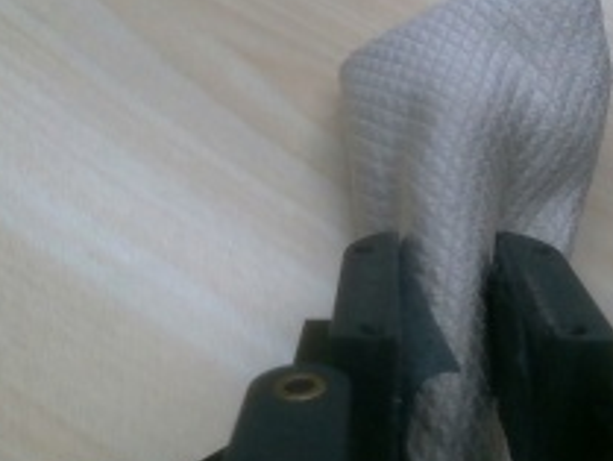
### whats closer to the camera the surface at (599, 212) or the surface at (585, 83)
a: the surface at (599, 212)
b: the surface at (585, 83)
b

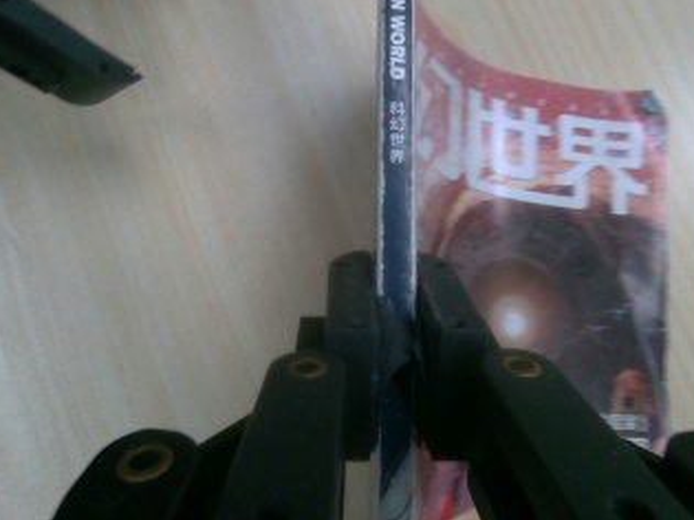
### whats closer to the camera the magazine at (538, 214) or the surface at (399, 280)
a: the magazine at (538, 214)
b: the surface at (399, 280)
b

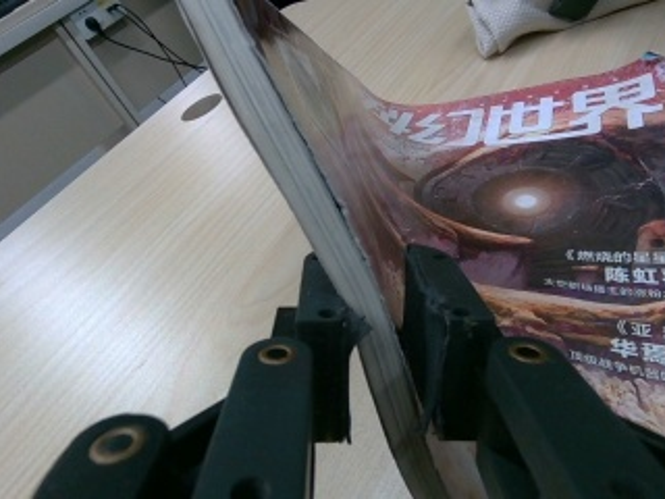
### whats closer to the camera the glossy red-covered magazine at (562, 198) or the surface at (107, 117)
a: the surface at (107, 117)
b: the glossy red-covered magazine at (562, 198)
b

